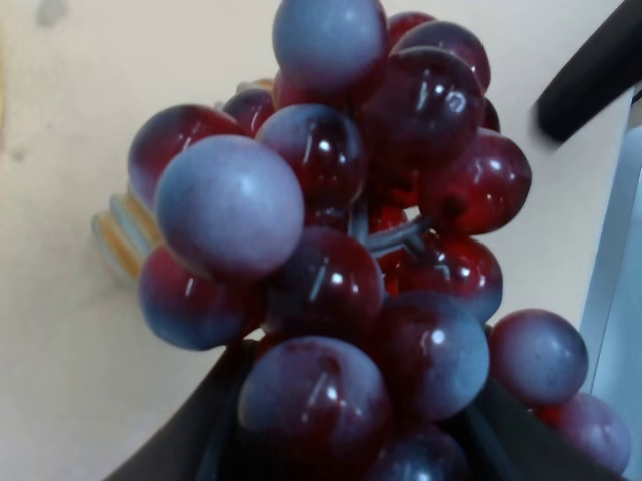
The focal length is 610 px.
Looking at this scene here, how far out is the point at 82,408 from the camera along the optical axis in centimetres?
35.0

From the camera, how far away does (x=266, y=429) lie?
0.271 feet

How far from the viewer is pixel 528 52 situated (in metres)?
0.385

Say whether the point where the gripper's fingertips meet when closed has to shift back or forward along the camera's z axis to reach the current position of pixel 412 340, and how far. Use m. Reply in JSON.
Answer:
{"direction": "back", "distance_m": 0.032}

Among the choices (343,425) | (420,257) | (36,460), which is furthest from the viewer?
(36,460)

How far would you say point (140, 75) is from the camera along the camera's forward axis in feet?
1.215

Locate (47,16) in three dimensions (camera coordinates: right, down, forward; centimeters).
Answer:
(-16.6, -13.5, 37.0)

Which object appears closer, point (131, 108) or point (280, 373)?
point (280, 373)

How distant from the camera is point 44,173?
1.187 ft

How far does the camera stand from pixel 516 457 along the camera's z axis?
3.02 inches

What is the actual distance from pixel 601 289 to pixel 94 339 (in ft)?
1.318

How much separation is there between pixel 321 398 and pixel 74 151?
1.076ft

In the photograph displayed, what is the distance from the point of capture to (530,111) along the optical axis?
1.250 ft

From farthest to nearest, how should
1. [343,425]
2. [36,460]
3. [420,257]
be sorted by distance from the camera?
1. [36,460]
2. [420,257]
3. [343,425]

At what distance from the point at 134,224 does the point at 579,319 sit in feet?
0.862

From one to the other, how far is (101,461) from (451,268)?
0.299 m

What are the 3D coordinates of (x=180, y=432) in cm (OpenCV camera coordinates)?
(-2.0, 2.6, 8.5)

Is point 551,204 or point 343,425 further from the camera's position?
point 551,204

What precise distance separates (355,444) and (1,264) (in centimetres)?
33.4

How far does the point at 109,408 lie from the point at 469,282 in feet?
0.955

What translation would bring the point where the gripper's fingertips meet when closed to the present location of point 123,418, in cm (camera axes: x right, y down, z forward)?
(-11.7, 7.3, 23.0)

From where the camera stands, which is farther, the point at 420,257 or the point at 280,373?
the point at 420,257

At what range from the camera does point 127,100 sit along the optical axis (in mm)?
369

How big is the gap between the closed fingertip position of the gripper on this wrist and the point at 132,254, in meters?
0.229

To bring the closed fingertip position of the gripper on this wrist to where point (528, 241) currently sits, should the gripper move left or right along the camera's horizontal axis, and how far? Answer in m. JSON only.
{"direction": "right", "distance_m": 0.120}

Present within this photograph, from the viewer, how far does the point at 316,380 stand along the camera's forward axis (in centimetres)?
8.1

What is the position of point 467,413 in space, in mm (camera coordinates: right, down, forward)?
(20, 24, 87)
